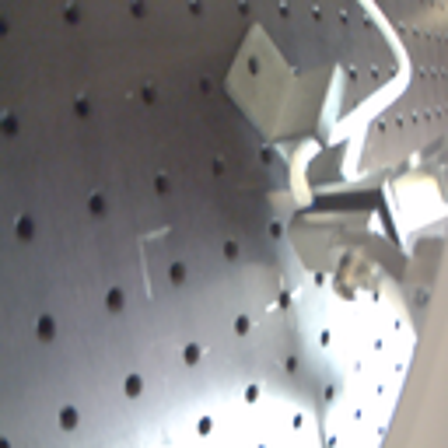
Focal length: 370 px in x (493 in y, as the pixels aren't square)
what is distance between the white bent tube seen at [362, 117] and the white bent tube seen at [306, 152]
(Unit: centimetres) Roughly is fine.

3

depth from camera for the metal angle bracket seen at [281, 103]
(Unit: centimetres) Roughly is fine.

16

